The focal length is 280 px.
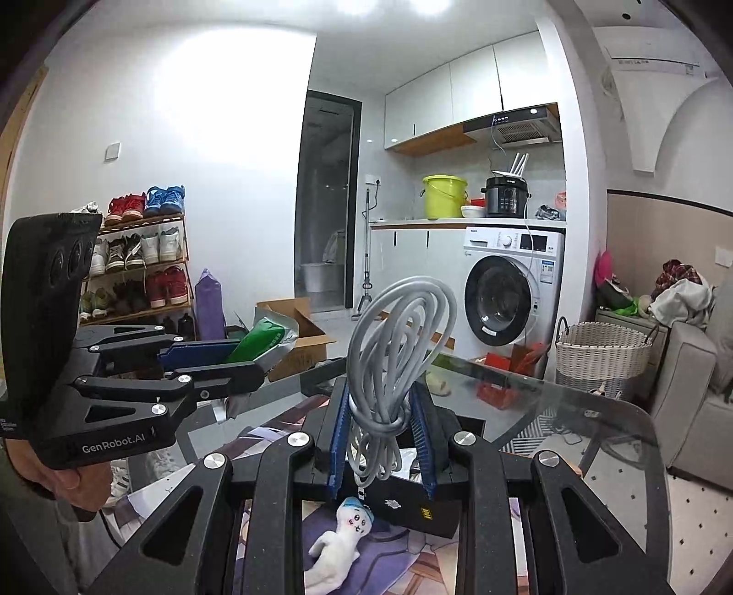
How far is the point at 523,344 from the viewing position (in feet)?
4.32

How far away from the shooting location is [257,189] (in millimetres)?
1390

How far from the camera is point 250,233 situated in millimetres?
1436

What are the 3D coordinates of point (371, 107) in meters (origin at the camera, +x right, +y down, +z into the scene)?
(-0.085, -2.099, 2.244)

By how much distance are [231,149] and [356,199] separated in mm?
1363

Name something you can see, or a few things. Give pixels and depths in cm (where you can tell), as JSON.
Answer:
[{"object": "small white plush", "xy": [339, 536], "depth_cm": 18.1}, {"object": "glass bench", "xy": [595, 440]}, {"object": "coiled white cable", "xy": [398, 339]}]

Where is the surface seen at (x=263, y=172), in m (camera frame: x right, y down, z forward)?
(-0.677, -0.841, 1.379)

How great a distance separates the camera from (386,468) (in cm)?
11.6

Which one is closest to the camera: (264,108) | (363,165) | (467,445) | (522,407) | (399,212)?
(467,445)

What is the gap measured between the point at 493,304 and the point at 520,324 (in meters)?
0.29

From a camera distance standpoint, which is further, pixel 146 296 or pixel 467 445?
pixel 146 296

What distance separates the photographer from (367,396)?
11.0 cm

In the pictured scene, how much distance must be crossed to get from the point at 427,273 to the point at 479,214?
1.933ft

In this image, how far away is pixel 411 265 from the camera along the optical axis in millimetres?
2164

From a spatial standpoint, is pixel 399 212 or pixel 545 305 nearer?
pixel 545 305

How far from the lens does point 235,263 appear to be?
142.8cm

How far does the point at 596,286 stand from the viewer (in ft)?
3.78

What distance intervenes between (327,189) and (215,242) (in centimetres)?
132.6
